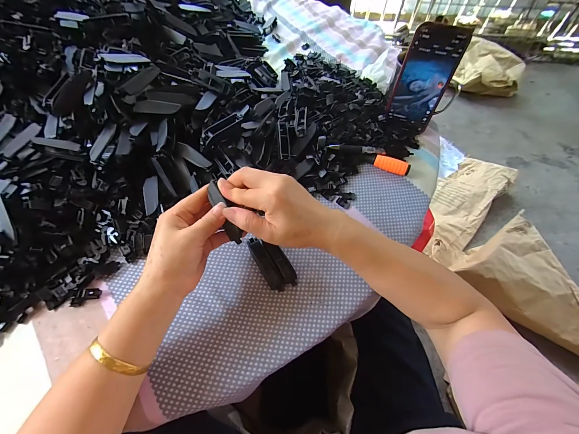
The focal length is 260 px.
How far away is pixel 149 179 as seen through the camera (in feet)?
1.21

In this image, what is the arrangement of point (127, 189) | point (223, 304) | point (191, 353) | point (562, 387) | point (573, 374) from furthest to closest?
point (573, 374)
point (127, 189)
point (223, 304)
point (191, 353)
point (562, 387)

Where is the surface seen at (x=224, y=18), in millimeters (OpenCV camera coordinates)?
(-155, -472, 616)

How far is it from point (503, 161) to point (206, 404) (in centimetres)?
217.4

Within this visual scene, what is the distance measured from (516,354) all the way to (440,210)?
1300mm

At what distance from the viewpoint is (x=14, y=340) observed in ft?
0.96

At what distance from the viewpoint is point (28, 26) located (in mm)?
404

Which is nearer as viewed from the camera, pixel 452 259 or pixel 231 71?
pixel 231 71

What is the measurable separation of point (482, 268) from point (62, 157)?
1301 millimetres

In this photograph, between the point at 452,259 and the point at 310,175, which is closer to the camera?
the point at 310,175

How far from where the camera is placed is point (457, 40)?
372mm

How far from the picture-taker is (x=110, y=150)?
0.36 meters

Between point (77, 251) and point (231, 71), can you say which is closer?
point (77, 251)

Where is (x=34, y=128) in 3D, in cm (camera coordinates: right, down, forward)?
(-35.6, -12.4, 36.3)

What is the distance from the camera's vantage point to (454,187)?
1409 millimetres

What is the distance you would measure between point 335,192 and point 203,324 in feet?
0.84

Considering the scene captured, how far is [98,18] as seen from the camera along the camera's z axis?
42.5 cm

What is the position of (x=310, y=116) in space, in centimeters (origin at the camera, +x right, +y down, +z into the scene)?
(3.7, -17.7, 45.7)

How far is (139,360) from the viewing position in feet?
0.77

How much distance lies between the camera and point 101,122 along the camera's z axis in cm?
35.8

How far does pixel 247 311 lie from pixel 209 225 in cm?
11.8

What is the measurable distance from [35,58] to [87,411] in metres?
0.48

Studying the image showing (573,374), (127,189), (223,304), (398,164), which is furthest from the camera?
(573,374)
